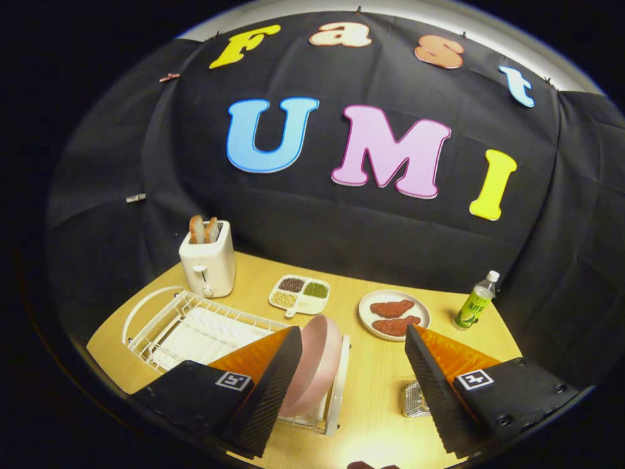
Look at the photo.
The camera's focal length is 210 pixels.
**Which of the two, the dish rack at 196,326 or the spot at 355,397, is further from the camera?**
The dish rack at 196,326

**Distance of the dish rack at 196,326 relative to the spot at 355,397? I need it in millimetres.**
386 mm

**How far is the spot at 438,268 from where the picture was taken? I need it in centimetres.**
68.2 cm

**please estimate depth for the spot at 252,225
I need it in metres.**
0.738 m

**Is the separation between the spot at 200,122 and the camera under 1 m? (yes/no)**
Yes

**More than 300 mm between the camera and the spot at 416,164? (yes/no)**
Yes

